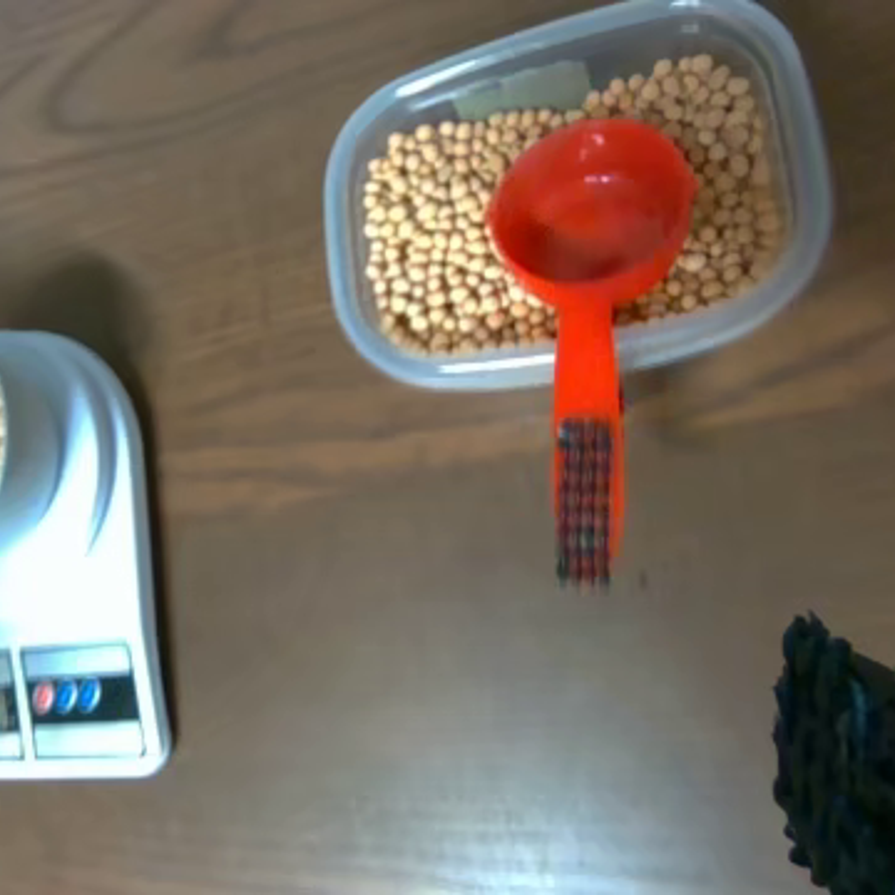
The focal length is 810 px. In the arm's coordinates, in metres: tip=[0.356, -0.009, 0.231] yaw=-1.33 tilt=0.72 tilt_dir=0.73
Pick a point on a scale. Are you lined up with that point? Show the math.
Scale: pixel (33, 630)
Spot straight below the gripper: (584, 644)
Error right in the picture: about -0.258 m
Error up in the picture: about -0.001 m
Picture right, in the arm's axes = (cos(yaw), sin(yaw)) = (cos(-1.33), sin(-1.33)) = (0.238, -0.971)
Picture up, in the arm's axes = (-sin(yaw), cos(yaw)) = (0.971, 0.238)
Move = error right * picture right + error up * picture up = -0.258 * (0.238, -0.971) + (-0.001) * (0.971, 0.238) = (-0.062, 0.250) m
Target = tip + move = (0.356, -0.009) + (-0.062, 0.250) = (0.294, 0.241) m
Distance to move = sqrt((-0.062)^2 + 0.250^2) = 0.258 m
Lined up (within 0.02 m)? 0.258 >= 0.02, so no
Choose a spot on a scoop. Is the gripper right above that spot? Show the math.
Scoop: pixel (590, 210)
Spot straight below the gripper: (584, 644)
Error right in the picture: about 0.015 m
Error up in the picture: about 0.153 m
Picture right, in the arm's axes = (cos(yaw), sin(yaw)) = (cos(-1.33), sin(-1.33)) = (0.238, -0.971)
Picture up, in the arm's axes = (-sin(yaw), cos(yaw)) = (0.971, 0.238)
Move = error right * picture right + error up * picture up = 0.015 * (0.238, -0.971) + 0.153 * (0.971, 0.238) = (0.152, 0.022) m
Target = tip + move = (0.356, -0.009) + (0.152, 0.022) = (0.508, 0.013) m
Distance to move = sqrt(0.152^2 + 0.022^2) = 0.154 m
Lined up (within 0.02 m)? 0.154 >= 0.02, so no
